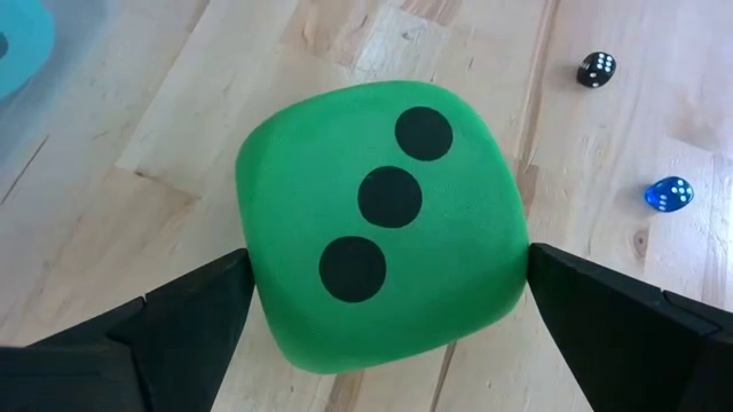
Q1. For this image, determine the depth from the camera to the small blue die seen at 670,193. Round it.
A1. Around 0.19 m.

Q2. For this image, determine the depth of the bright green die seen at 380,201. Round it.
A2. Around 0.10 m.

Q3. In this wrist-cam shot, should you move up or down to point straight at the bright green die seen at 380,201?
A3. Up.

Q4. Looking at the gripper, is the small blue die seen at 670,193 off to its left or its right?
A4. Right.

